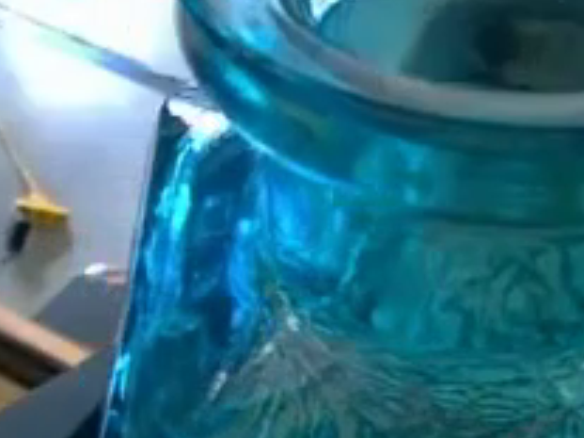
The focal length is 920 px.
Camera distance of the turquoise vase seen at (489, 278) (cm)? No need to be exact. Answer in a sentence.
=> Relative to the camera, the turquoise vase seen at (489, 278) sits at a depth of 7 cm.
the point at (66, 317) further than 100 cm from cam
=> Yes
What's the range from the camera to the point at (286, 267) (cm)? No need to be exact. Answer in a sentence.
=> Along the camera's viewing axis, the point at (286, 267) is 8 cm out.
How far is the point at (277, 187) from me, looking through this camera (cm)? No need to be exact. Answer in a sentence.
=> The estimated depth of the point at (277, 187) from the camera is 8 cm.
